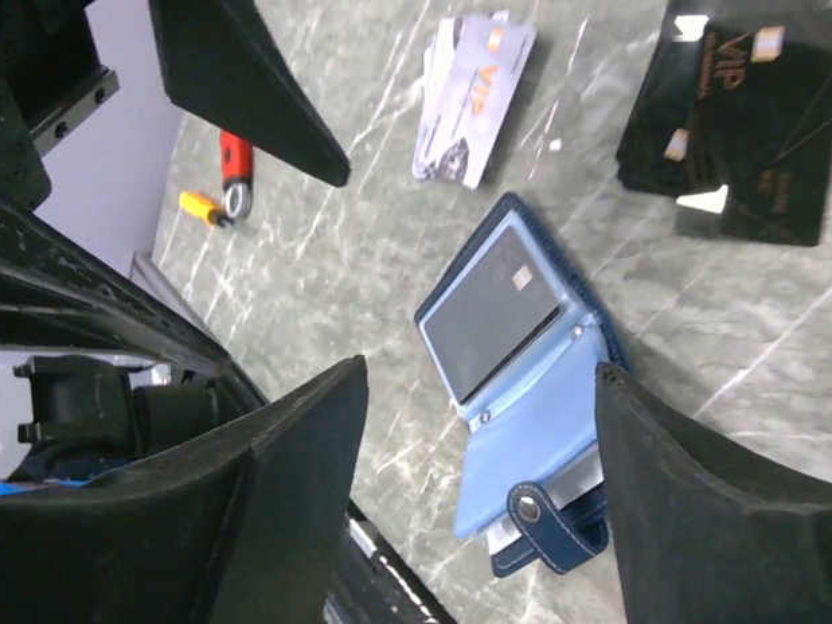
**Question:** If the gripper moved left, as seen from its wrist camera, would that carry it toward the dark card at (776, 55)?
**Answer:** no

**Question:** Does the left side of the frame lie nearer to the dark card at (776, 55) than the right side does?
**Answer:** no

